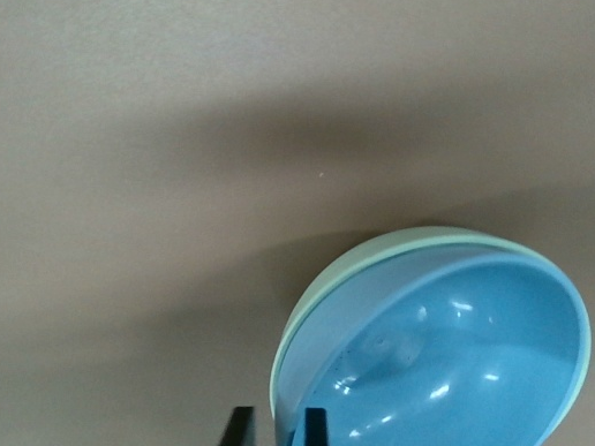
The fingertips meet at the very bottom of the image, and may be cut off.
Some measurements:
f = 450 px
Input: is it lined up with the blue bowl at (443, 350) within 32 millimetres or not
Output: no
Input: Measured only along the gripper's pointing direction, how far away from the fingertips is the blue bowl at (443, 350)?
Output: Roughly 1.9 inches.
